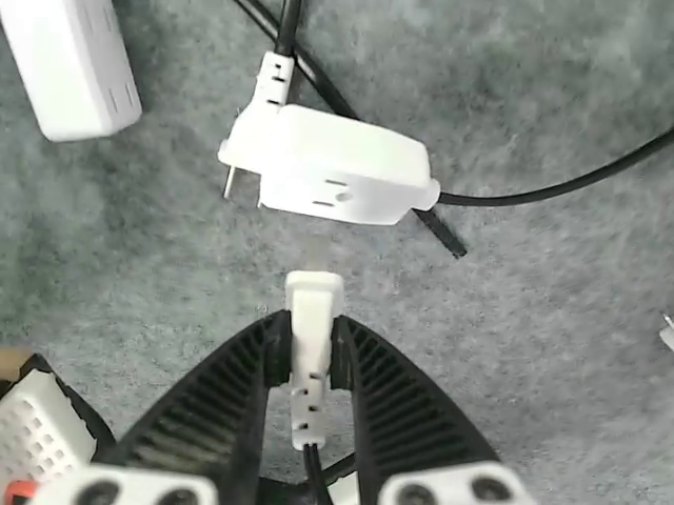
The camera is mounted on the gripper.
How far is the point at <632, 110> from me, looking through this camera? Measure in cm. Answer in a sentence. The range from the camera to the point at <632, 110> is 16.4 centimeters.
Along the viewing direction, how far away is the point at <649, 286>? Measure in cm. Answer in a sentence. The depth of the point at <649, 286> is 19.9 centimeters.
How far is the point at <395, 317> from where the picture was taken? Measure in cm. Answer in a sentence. Looking through the camera, the point at <395, 317> is about 20.6 centimeters away.
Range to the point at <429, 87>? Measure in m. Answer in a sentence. Looking through the camera, the point at <429, 87> is about 0.161 meters away.
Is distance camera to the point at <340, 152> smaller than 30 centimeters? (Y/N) Y.
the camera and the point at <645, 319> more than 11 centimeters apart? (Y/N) Y.
